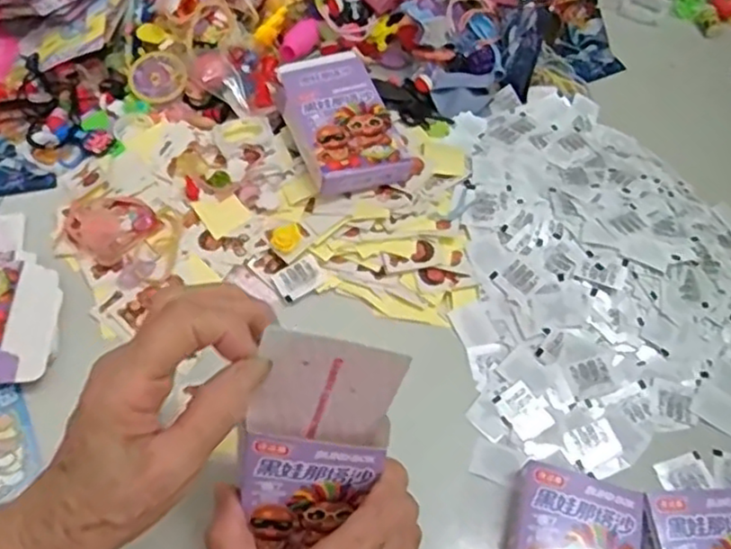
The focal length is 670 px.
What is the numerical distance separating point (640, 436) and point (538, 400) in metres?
0.07

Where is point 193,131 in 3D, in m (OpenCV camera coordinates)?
(-0.131, -0.108, 0.509)

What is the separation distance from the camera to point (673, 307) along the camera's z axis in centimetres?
43.8

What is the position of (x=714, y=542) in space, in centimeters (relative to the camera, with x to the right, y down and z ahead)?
(18.8, 14.4, 36.3)

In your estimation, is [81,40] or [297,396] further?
[81,40]

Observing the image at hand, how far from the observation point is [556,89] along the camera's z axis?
0.55 m

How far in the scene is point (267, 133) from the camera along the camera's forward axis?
50.9cm

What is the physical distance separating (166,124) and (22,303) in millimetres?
176

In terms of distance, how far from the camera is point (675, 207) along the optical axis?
0.48m

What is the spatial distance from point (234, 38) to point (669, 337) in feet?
1.34

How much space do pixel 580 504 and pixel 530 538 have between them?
0.117ft

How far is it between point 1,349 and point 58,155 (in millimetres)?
165

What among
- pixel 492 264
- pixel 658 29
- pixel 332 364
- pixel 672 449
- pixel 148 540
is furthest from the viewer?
pixel 658 29

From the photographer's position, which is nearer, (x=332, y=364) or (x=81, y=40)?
(x=332, y=364)

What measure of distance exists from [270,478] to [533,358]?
19.7 centimetres

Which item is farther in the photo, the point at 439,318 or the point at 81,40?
the point at 81,40

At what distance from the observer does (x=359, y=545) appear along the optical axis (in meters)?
0.29

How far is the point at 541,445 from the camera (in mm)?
408

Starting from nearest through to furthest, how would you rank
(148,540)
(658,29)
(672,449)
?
(148,540), (672,449), (658,29)

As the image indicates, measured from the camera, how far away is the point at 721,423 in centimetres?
42.1

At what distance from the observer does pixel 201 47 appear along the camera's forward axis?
0.55m

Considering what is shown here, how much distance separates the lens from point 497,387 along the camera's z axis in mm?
427

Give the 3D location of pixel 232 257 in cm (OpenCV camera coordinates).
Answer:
(-9.1, -1.1, 46.0)
